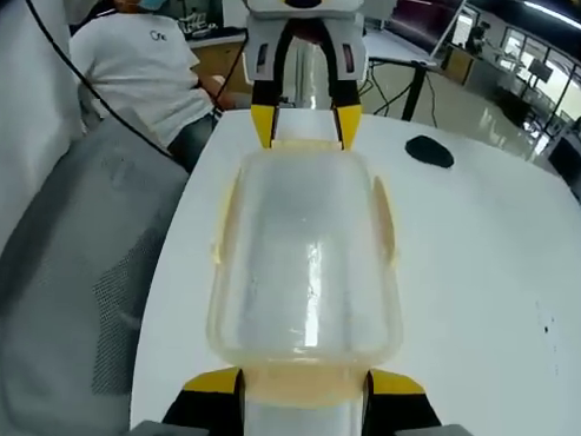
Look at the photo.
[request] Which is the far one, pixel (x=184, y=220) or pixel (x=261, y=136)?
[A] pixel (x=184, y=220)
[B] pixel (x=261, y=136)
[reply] [A]
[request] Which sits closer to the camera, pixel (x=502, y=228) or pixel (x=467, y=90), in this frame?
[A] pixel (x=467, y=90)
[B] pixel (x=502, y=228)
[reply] [B]
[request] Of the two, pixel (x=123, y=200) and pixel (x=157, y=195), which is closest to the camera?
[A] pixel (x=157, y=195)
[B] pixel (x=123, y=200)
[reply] [B]
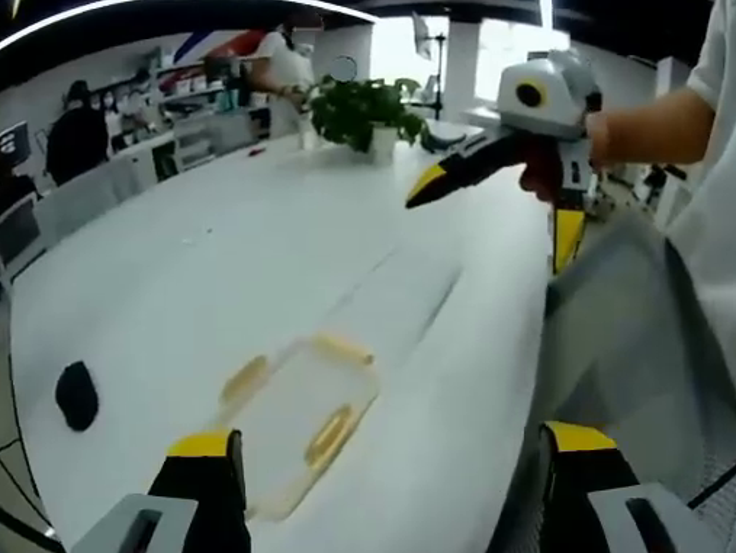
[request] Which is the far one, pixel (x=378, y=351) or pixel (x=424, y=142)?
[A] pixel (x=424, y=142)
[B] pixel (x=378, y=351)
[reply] [A]
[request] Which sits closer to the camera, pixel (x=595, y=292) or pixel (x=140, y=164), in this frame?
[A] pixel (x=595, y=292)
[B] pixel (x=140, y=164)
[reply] [A]
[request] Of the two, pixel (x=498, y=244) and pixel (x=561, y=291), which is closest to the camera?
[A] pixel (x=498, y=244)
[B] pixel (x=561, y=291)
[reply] [B]
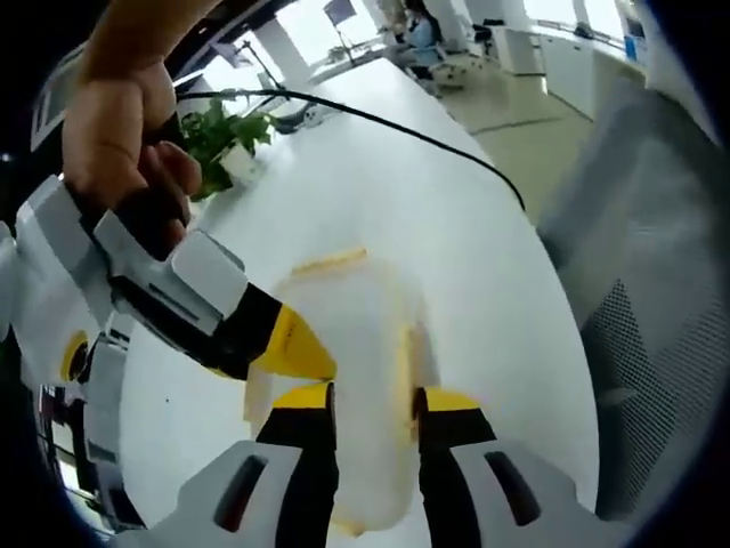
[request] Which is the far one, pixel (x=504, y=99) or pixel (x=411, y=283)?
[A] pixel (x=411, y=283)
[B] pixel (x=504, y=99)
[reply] [B]
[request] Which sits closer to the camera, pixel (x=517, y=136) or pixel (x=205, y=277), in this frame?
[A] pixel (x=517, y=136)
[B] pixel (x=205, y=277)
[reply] [B]
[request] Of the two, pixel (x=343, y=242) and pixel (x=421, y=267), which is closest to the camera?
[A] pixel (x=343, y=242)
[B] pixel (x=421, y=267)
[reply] [B]
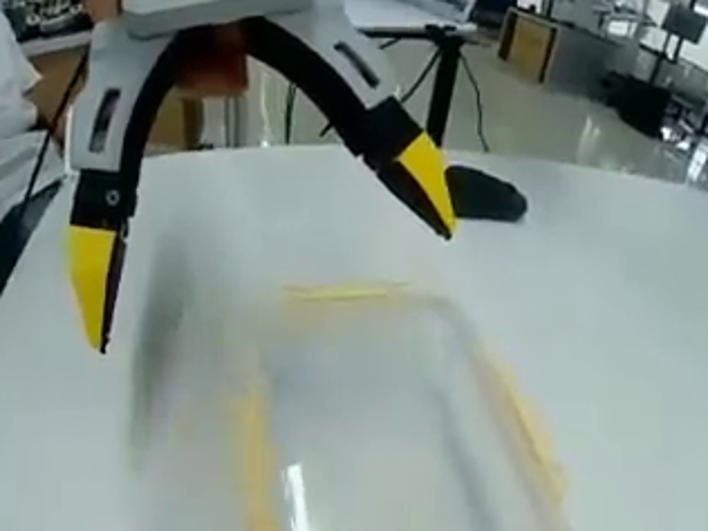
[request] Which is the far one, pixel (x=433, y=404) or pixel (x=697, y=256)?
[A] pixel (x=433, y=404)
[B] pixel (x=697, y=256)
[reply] [B]
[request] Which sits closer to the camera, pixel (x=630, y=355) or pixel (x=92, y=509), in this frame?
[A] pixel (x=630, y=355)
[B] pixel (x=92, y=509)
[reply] [B]
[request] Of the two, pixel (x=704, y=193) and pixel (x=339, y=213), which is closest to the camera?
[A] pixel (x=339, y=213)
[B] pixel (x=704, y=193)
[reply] [A]
